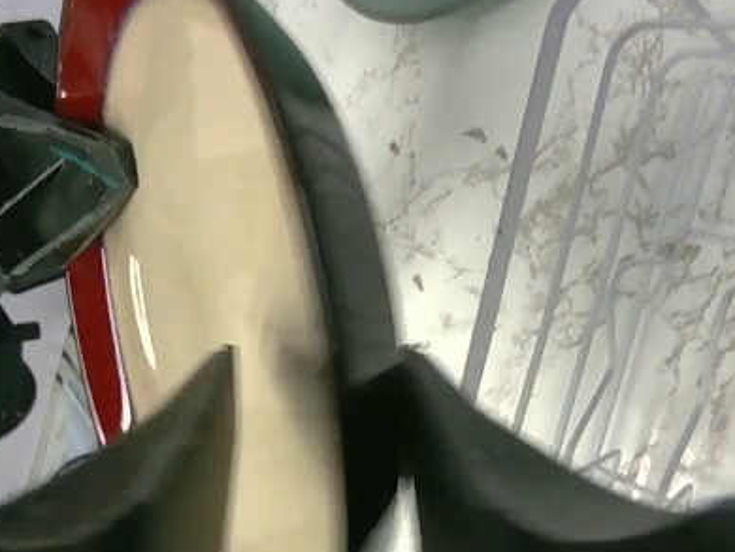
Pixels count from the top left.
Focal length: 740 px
1. Where along the depth axis is point 385,93, counting from the camera in centimetres?
46.4
2. Depth estimate for point 12,189, please. Use centimetres.
24.6
3. What is the direct line distance between point 228,164 and point 187,134 in centimetres?
2.6
4. How far off is point 104,422 from whoever took this picture in centimetres?
27.2
